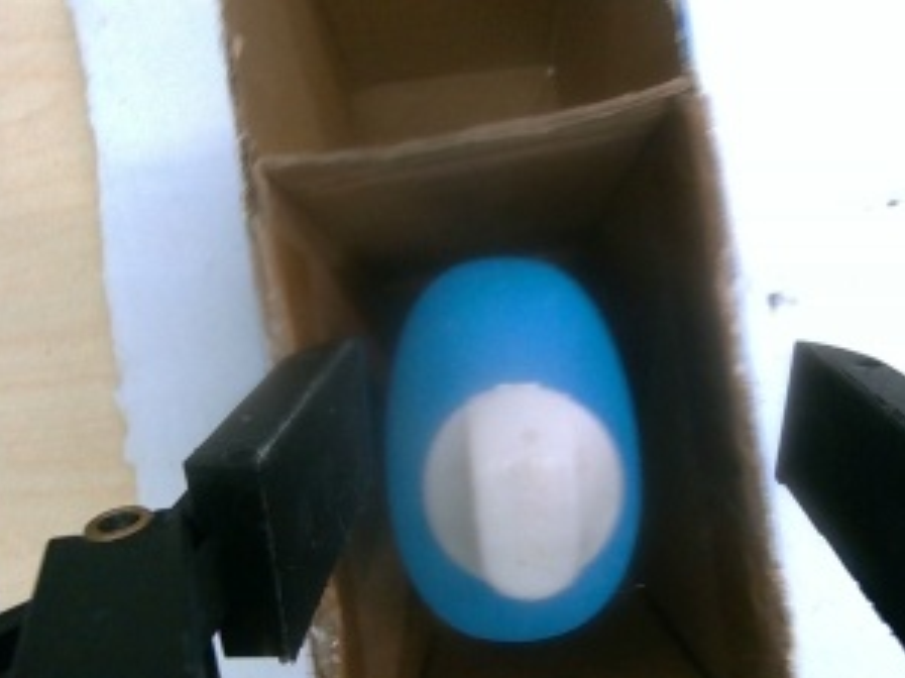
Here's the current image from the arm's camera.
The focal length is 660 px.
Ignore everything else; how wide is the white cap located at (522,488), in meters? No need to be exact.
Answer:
0.03 meters
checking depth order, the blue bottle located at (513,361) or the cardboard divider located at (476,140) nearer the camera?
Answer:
The blue bottle
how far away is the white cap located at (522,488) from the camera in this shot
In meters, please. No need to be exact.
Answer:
0.10 meters
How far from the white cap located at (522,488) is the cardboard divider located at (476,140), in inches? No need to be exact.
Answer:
3 inches
